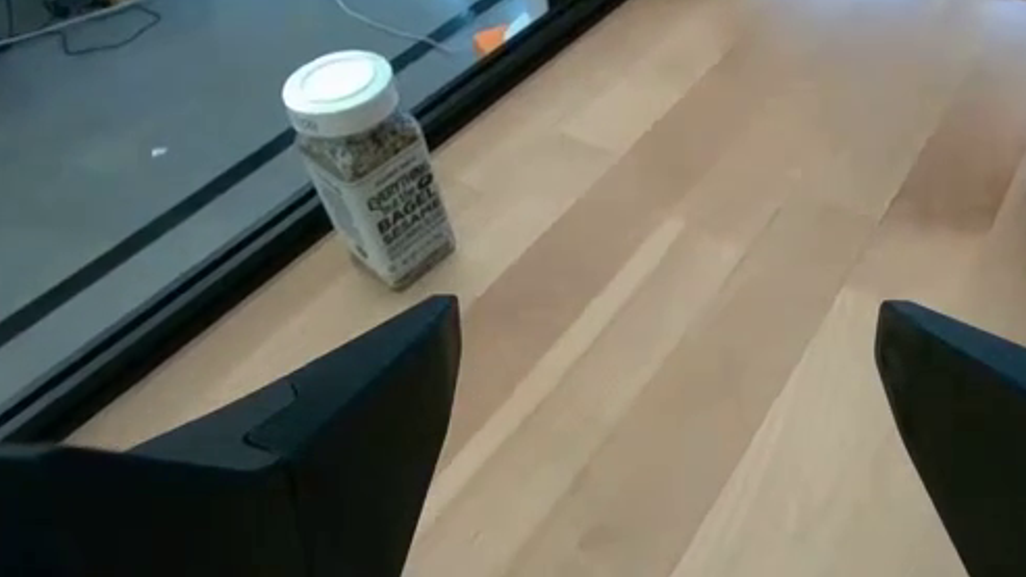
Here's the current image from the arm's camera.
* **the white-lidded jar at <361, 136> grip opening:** 2.0 in
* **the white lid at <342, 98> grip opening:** 1.7 in
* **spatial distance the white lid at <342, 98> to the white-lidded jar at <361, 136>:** 0.7 in
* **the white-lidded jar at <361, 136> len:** 4.4 in
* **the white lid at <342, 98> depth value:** 10.5 in
